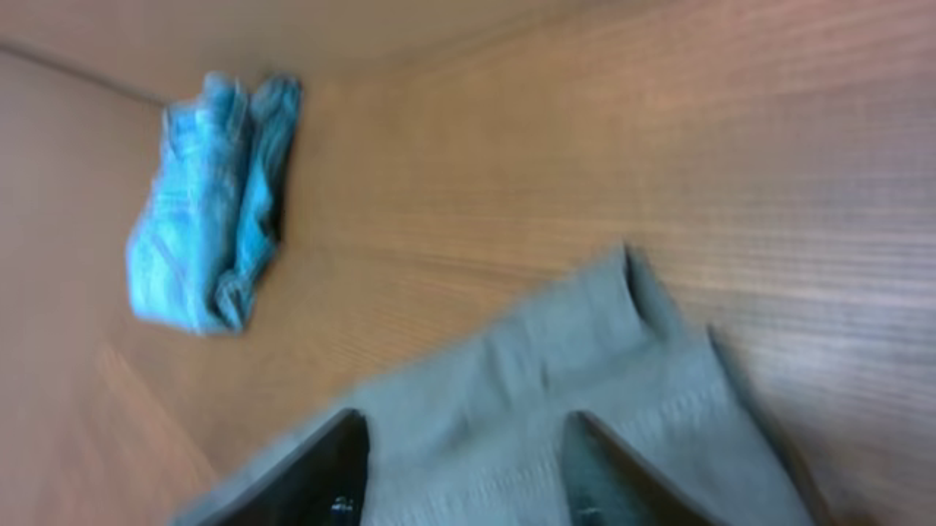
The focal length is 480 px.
How much approach distance remains between the fingertips and the grey cloth at (593,349) (m)? Tell me briefly.
0.108 m forward.
left or right for the grey cloth at (593,349)
Tell me briefly.
Right, no doubt.
